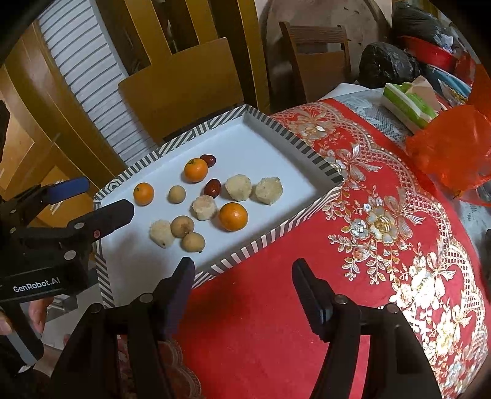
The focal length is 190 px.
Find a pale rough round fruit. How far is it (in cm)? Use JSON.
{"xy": [183, 225], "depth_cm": 21.4}
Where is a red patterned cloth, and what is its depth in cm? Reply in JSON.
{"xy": [391, 240], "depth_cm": 18.0}
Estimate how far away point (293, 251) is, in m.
0.202
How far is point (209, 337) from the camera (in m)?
0.169
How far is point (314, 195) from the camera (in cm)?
22.8
